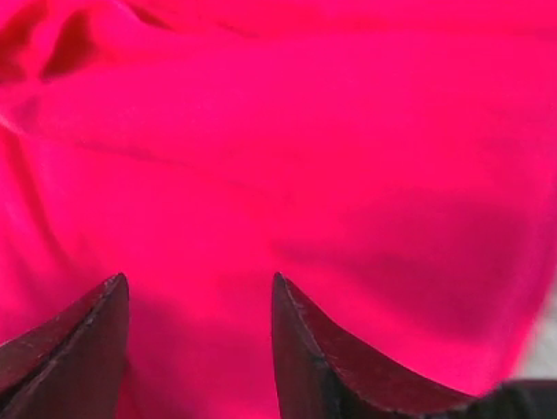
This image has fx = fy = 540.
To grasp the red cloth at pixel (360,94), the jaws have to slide right.
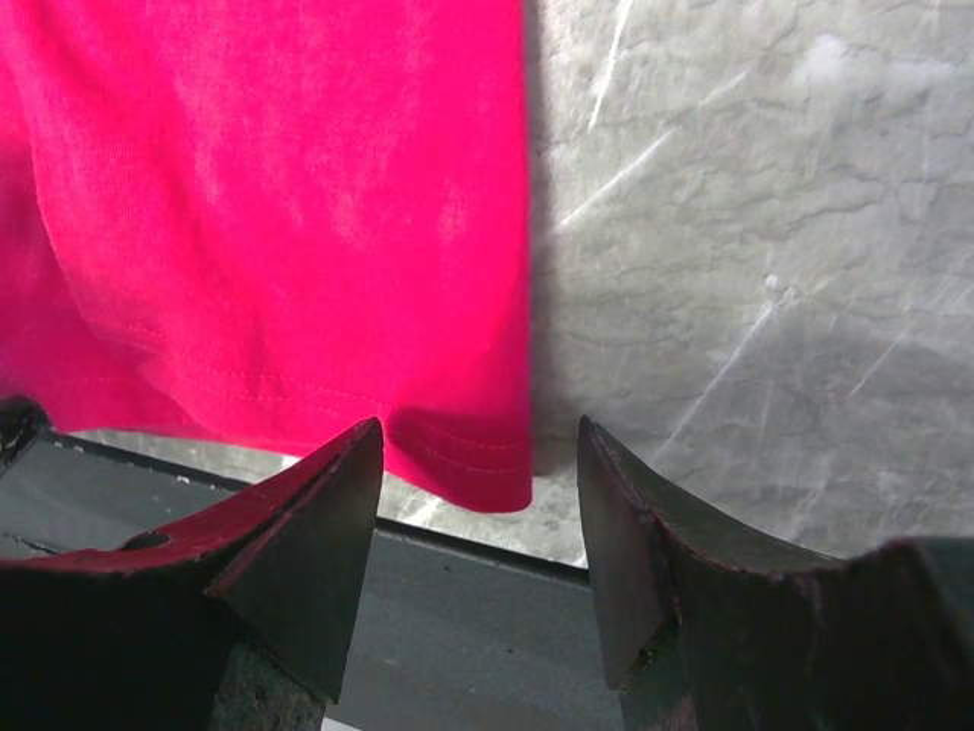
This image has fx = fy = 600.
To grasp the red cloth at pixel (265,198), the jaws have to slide left.
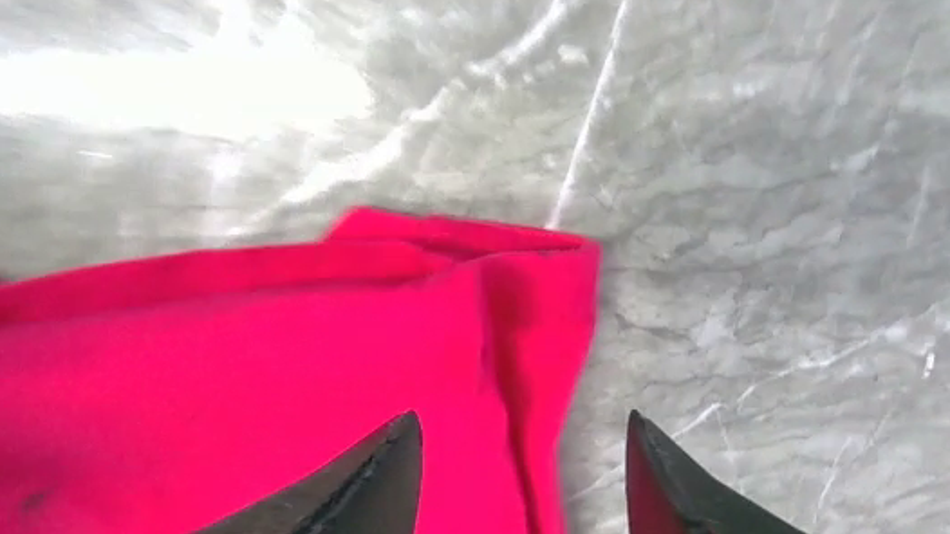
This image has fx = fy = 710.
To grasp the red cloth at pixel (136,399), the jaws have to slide left.
